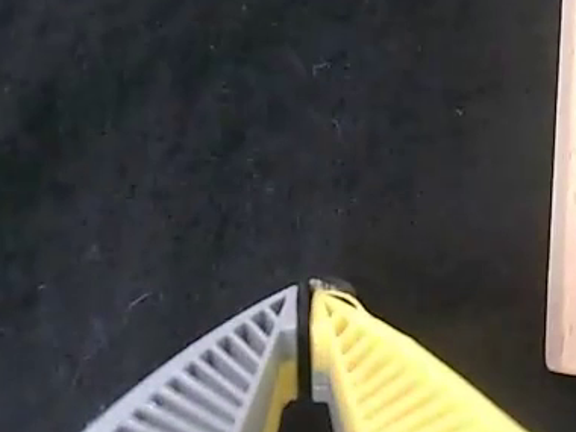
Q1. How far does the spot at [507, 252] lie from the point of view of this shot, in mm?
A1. Around 135 mm

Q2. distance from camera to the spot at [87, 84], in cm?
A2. Around 14.3 cm

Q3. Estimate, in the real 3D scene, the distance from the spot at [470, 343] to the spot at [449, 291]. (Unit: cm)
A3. Around 1.1 cm

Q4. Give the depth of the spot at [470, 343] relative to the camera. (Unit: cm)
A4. Around 13.5 cm

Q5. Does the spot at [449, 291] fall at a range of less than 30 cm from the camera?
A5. Yep

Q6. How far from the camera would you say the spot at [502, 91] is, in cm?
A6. Around 13.7 cm

